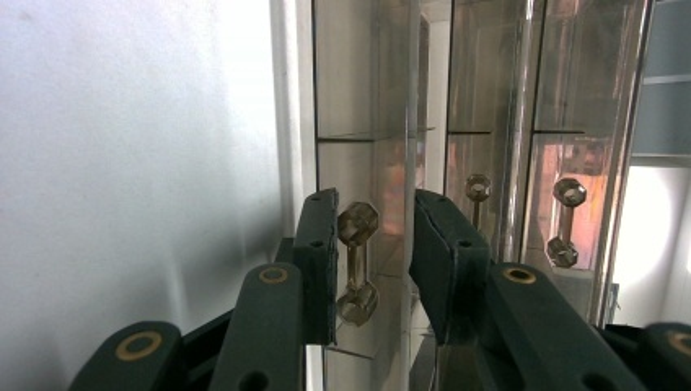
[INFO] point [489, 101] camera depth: 14.7 centimetres
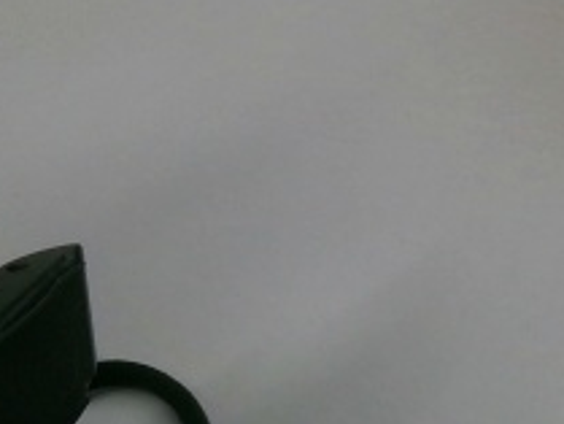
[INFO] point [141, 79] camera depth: 19.8 centimetres
